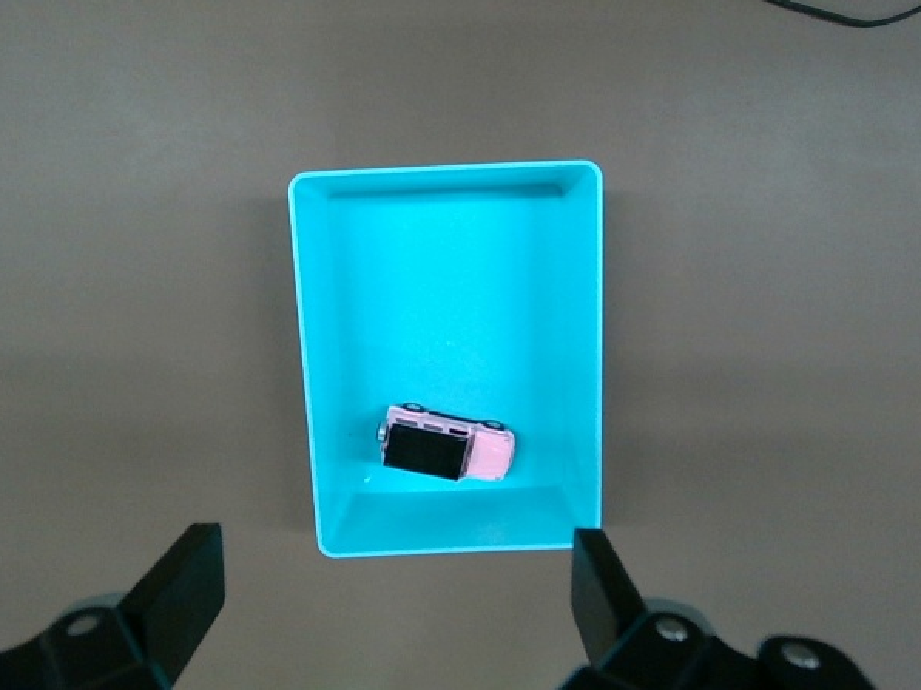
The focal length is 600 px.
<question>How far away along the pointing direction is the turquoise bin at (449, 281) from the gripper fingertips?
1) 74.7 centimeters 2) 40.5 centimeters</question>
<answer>2</answer>
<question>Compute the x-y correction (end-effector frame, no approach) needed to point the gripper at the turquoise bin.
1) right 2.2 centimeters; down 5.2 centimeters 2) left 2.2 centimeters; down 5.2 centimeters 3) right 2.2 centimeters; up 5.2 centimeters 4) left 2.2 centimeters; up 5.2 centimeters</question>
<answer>3</answer>
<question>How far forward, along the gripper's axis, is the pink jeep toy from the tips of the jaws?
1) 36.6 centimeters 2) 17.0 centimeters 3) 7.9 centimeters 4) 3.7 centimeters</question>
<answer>1</answer>
